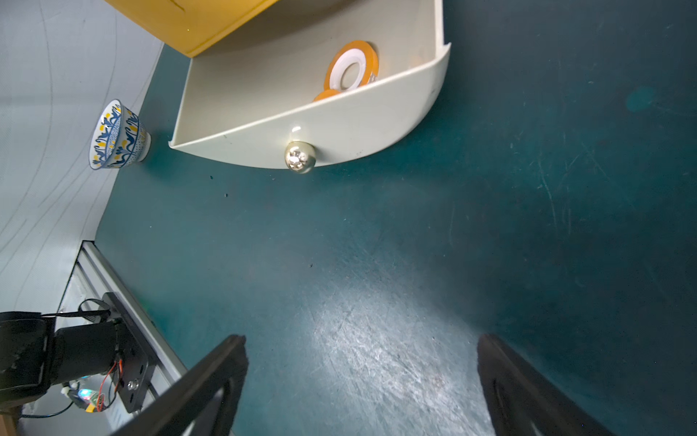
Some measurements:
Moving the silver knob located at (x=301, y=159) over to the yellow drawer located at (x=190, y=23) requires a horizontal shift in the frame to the left.
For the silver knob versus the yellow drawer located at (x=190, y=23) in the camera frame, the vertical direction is down.
